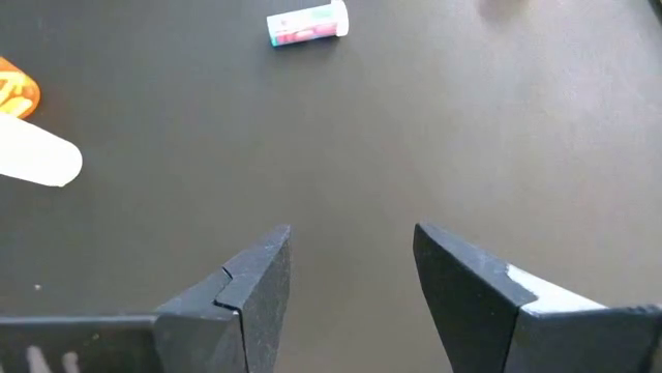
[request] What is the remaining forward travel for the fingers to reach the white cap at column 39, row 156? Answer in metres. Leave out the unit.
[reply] 0.101
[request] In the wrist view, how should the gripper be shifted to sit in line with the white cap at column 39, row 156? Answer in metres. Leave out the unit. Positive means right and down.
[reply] -0.188, 0.000
